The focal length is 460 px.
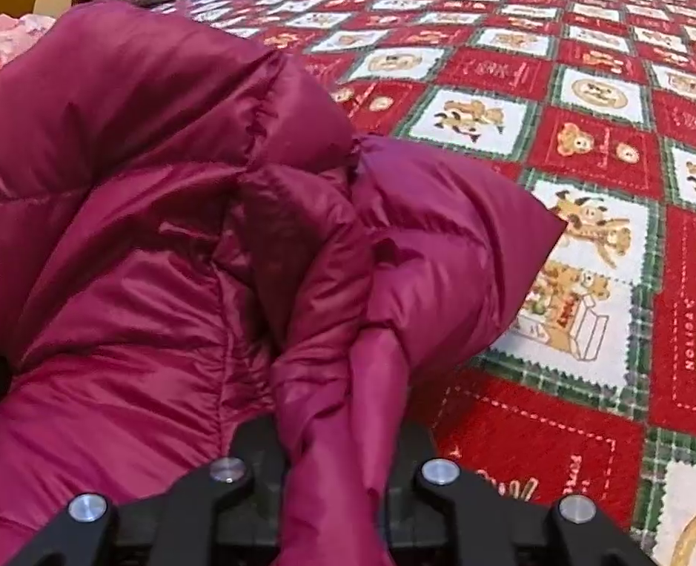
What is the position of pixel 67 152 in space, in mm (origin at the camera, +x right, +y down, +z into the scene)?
(-86, -40, 116)

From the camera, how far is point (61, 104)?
112mm

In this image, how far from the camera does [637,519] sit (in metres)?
0.12

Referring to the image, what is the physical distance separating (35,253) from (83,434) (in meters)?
0.06

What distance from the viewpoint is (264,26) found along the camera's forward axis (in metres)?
0.58

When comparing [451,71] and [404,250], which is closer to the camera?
[404,250]

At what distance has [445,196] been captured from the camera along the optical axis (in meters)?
0.12

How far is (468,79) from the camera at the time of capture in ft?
1.15

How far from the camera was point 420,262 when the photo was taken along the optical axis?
113 millimetres

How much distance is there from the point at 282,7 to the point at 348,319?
2.493 feet

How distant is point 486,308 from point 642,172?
214 millimetres

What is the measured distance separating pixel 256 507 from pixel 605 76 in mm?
437

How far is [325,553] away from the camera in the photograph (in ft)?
0.21

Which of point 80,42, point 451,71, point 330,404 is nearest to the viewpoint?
point 330,404

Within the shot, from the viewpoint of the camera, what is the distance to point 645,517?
118mm

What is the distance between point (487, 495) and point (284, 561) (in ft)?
0.12

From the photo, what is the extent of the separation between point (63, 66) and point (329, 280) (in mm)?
109

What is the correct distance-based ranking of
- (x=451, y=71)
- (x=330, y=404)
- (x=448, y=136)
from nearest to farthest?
(x=330, y=404) → (x=448, y=136) → (x=451, y=71)

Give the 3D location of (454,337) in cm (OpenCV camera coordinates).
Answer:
(2.8, 1.4, 11.6)

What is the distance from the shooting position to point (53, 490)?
8.1cm

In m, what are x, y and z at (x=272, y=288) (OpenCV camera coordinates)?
(-0.020, 0.001, 0.119)

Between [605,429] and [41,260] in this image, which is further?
[605,429]

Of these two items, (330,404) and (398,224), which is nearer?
(330,404)
